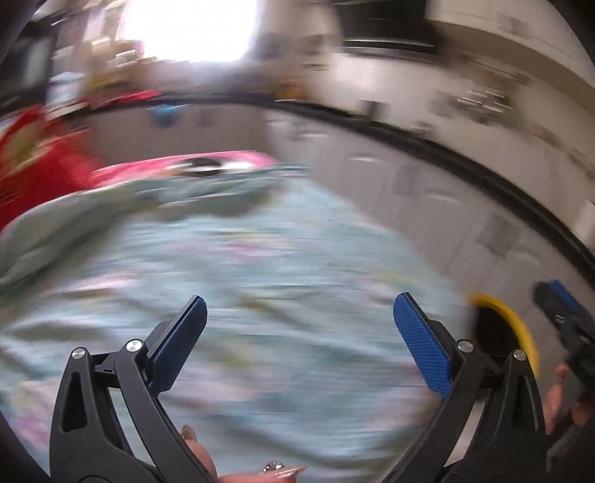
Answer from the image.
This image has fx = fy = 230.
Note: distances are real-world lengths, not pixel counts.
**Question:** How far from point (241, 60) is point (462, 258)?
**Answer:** about 2211 mm

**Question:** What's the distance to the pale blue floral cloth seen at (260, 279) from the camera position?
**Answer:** about 275 mm

